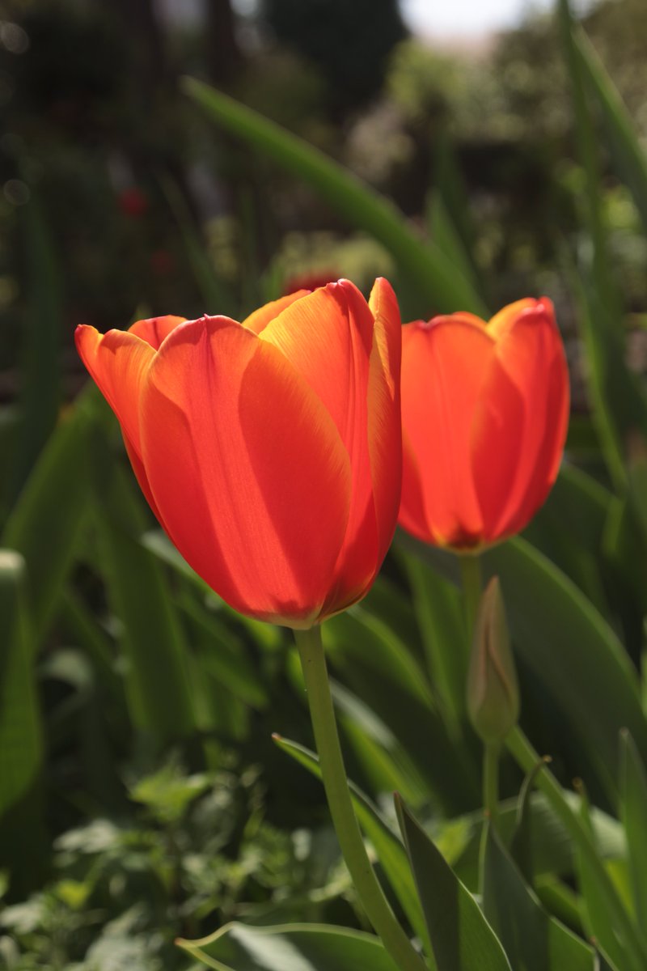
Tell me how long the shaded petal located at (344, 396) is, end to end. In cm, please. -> 5.9cm
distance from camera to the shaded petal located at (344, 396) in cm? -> 32.2cm
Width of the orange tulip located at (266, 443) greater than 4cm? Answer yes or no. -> Yes
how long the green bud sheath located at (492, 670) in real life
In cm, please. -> 3.7cm
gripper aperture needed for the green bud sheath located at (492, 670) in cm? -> 1.0cm
